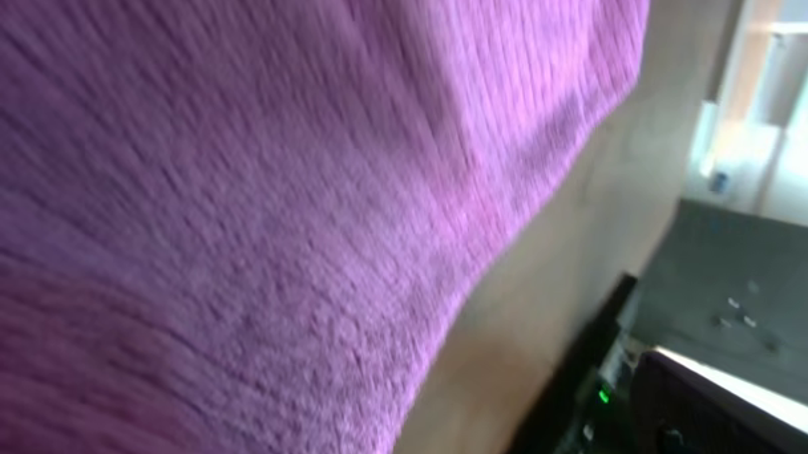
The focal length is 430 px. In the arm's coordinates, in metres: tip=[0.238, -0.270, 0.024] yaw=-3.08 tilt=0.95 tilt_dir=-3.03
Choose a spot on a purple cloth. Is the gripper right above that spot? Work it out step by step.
Purple cloth: at (294, 142)
Going straight down, the gripper lands at: (319, 315)
Offset right in the image ≈ -0.001 m
Offset up in the image ≈ 0.046 m
Image right, in the arm's axes = (cos(yaw), sin(yaw)) = (cos(-3.08), sin(-3.08)) = (-0.998, -0.062)
Image up, in the arm's axes = (-sin(yaw), cos(yaw)) = (0.062, -0.998)
Move = offset right * image right + offset up * image up = -0.001 * (-0.998, -0.062) + 0.046 * (0.062, -0.998) = (0.004, -0.046) m
Goal = tip + move = (0.238, -0.270) + (0.004, -0.046) = (0.242, -0.316) m
Length of the move = sqrt(0.004^2 + (-0.046)^2) = 0.046 m
Lined up (within 0.02 m)? 0.046 >= 0.02, so no
